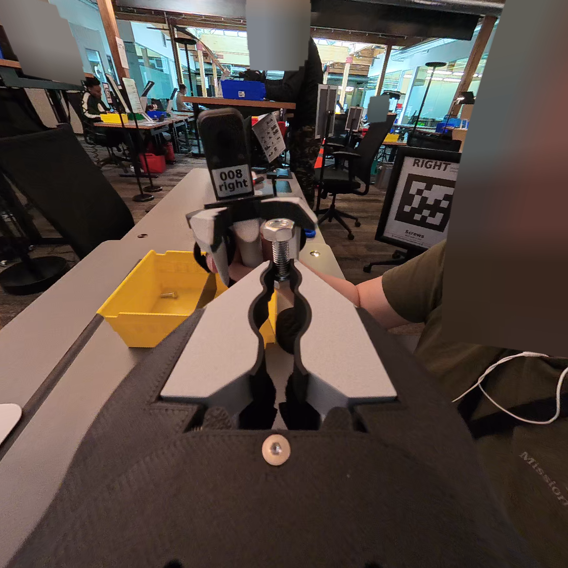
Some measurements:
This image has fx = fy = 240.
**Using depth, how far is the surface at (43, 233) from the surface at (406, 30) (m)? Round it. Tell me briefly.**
~7.1 m

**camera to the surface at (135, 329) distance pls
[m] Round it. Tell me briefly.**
The camera is 0.4 m from the surface at (135, 329).

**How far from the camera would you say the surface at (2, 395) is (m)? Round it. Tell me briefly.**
0.4 m.

